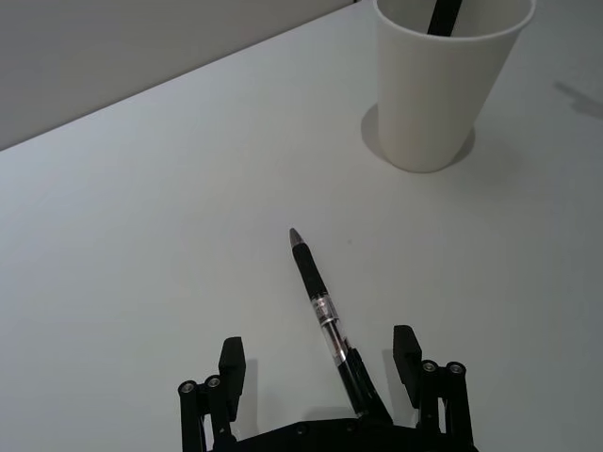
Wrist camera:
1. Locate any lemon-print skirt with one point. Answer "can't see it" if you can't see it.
can't see it
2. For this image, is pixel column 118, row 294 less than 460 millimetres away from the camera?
Yes.
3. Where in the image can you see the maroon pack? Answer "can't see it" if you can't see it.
can't see it
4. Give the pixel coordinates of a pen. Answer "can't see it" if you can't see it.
column 312, row 278
